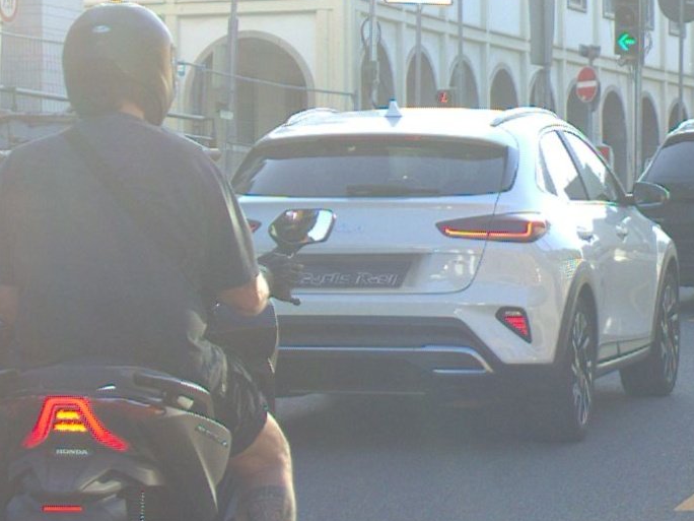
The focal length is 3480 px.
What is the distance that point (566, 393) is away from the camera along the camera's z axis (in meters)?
14.8

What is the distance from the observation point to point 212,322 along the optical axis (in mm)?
7864

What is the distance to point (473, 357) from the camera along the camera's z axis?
48.0 feet

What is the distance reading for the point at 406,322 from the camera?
1467 cm

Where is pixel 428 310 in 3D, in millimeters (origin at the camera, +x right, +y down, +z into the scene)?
(343, 209, 14675)

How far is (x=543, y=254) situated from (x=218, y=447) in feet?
24.1

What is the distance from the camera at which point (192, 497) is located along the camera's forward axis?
7.60 meters

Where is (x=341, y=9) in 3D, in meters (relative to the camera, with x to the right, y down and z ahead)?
(-0.09, -4.27, 59.45)

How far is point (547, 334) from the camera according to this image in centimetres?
1475

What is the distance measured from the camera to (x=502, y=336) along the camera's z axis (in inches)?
575

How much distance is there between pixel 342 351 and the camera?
1476 centimetres

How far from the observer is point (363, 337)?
48.4 feet

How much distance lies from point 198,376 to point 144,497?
17.0 inches

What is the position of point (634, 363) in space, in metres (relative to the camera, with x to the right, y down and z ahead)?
(1.33, 0.47, 16.09)
